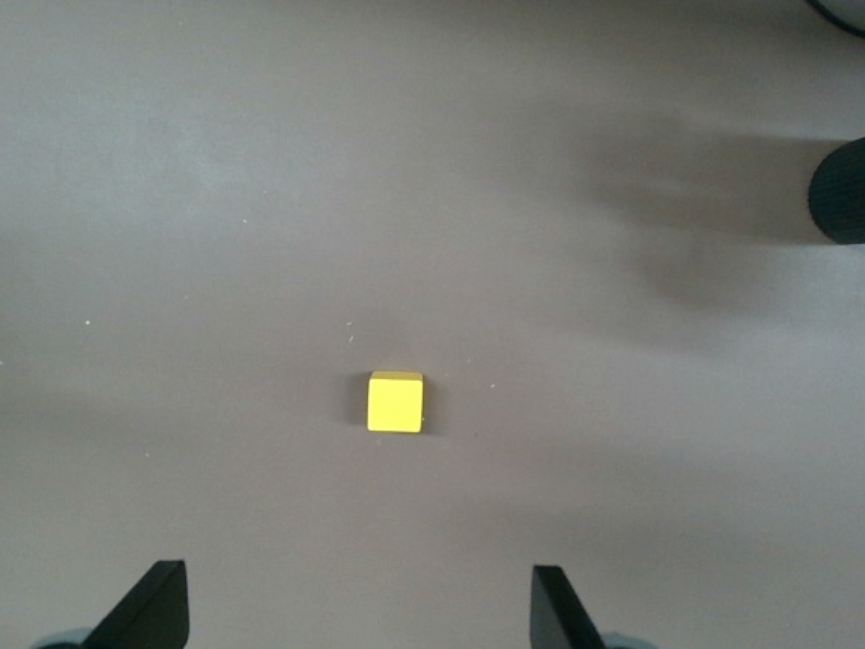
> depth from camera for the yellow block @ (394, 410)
21.2 inches.
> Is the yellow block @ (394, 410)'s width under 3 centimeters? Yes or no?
No.
